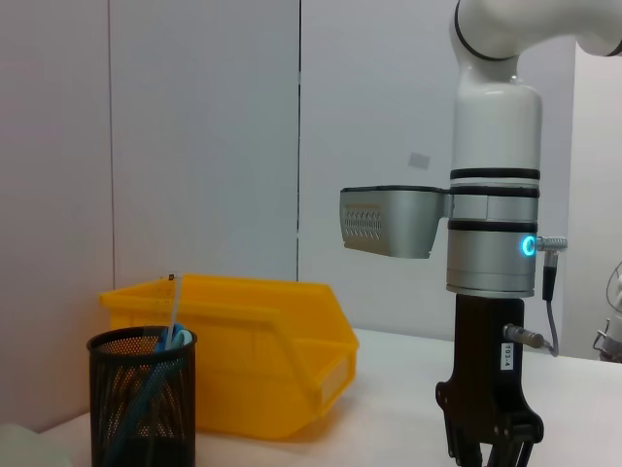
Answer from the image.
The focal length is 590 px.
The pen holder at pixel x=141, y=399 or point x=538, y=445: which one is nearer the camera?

The pen holder at pixel x=141, y=399 is the nearer one.

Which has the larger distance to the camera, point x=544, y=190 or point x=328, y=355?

point x=544, y=190

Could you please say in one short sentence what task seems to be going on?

A robot arm seems to be positioned for handling objects on a work surface, though the exact task isn't clear.

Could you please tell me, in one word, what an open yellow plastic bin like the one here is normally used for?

Storage

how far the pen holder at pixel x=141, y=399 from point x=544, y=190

That's roughly 62.3 cm.

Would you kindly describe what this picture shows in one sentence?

A white and silver robot arm with a black gripper points down over a white surface, near a yellow plastic bin and a black mesh cup holding a few items.

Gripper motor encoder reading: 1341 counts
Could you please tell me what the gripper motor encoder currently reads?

1341 counts

